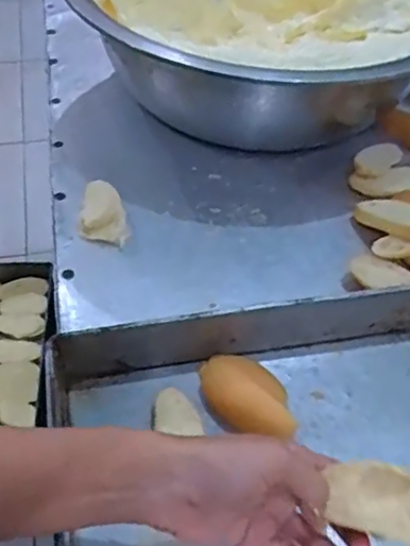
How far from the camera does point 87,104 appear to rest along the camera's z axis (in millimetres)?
767

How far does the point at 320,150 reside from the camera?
0.73 meters

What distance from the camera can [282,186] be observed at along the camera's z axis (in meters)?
0.71

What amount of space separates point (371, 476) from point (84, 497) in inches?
6.70

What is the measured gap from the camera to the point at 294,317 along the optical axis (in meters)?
0.53

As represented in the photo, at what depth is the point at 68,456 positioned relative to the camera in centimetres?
36.7

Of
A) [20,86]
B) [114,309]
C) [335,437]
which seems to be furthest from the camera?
[20,86]

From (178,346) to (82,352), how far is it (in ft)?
0.26

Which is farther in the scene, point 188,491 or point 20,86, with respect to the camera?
point 20,86

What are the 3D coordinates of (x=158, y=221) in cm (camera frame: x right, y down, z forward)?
(-4.8, -5.3, 65.3)

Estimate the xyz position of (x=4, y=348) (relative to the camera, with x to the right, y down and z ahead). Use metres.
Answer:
(-0.334, 0.126, 1.058)

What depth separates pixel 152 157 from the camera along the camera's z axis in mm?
707

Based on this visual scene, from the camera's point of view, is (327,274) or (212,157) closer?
(327,274)

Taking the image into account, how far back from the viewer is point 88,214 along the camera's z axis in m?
0.63

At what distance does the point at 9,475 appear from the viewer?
35.9 cm

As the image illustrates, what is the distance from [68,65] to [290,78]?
0.38 meters

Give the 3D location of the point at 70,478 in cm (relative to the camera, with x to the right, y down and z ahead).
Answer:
(-7.6, 11.6, 36.6)

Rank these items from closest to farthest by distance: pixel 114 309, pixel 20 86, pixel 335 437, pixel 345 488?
1. pixel 345 488
2. pixel 335 437
3. pixel 114 309
4. pixel 20 86

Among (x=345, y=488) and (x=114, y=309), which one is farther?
(x=114, y=309)

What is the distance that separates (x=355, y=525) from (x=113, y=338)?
0.701 feet

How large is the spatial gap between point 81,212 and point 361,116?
326 mm

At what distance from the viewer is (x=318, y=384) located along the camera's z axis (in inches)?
21.41

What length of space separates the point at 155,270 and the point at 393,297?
219 mm
